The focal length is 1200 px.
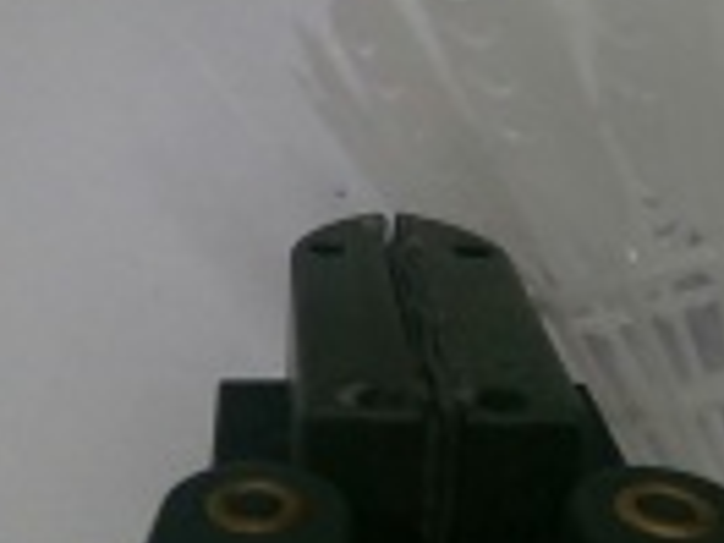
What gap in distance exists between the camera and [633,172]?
0.116 metres

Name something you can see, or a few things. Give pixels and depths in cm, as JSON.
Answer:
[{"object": "shuttlecock", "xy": [710, 128], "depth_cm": 11.5}]

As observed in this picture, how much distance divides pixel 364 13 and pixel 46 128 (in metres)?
0.044

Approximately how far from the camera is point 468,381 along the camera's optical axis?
78mm

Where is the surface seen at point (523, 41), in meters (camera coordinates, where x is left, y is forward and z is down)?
(-0.016, 0.125, -0.024)

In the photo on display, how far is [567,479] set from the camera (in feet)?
0.246

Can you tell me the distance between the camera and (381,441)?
7.5 centimetres

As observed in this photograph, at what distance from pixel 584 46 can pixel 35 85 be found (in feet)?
0.243

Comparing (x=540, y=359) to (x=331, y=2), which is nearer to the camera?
(x=540, y=359)

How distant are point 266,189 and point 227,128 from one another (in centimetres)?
1.0

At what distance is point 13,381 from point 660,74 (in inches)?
3.10

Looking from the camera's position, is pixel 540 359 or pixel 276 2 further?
pixel 276 2

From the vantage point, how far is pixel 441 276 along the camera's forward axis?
0.091 metres

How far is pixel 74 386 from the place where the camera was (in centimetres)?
13.6

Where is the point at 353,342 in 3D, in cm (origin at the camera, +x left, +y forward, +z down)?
(0.1, 8.3, 0.5)

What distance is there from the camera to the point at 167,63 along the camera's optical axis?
0.156m

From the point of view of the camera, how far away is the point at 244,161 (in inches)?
5.87
